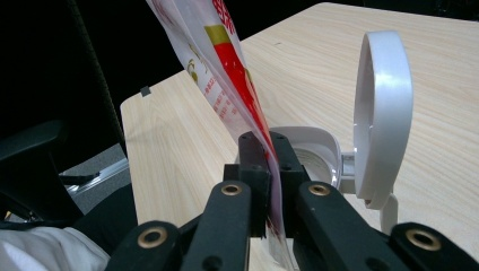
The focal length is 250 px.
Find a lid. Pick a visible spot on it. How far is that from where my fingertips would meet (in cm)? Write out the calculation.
Where the fingertips would meet: at (258, 149), depth ≈ 11.2 cm
Lid: at (383, 104), depth ≈ 8.9 cm
Forward = object depth − fingertip depth = 8.9 − 11.2 = -2.3 cm
Right of the fingertips ≈ 4.4 cm
Down from the fingertips ≈ -1.8 cm
Straight-line distance = √(forward² + right² + down²) = √((-2.3)² + 4.4² + (-1.8)²) = 5.3 cm
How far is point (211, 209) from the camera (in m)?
0.06
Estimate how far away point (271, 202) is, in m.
0.08
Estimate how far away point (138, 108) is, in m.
0.53
